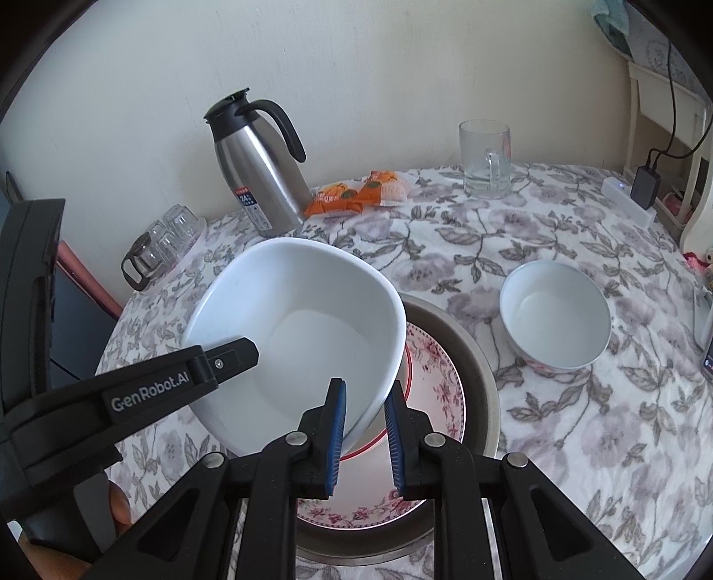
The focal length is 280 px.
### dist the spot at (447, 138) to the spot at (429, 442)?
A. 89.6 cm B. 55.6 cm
B

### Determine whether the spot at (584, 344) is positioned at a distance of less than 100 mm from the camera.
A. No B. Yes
A

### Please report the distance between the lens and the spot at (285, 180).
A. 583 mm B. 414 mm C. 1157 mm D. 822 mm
B

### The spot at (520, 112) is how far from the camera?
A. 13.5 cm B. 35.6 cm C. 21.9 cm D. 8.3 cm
B

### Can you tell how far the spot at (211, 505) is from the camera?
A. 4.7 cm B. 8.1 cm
A

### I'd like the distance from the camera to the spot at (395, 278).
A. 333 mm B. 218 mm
A

